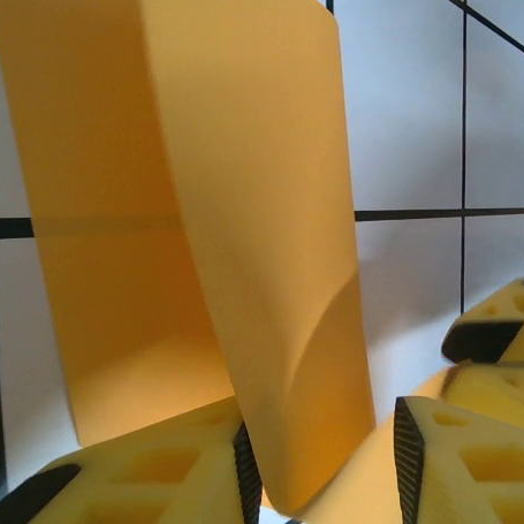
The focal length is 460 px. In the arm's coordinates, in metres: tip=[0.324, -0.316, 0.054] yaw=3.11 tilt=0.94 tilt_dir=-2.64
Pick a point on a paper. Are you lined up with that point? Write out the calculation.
Paper: at (143, 362)
Spot straight below the gripper: (206, 373)
Gap right in the picture ≈ -0.017 m
Gap up in the picture ≈ 0.007 m
Picture right, in the arm's axes = (cos(yaw), sin(yaw)) = (cos(3.11), sin(3.11)) = (-1.000, 0.032)
Picture up, in the arm's axes = (-sin(yaw), cos(yaw)) = (-0.032, -1.000)
Move = gap right * picture right + gap up * picture up = -0.017 * (-1.000, 0.032) + 0.007 * (-0.032, -1.000) = (0.017, -0.008) m
New position = tip + move = (0.324, -0.316) + (0.017, -0.008) = (0.341, -0.324) m
Length of the move = sqrt(0.017^2 + (-0.008)^2) = 0.019 m
Lined up (within 0.02 m)? 0.019 < 0.02, so yes
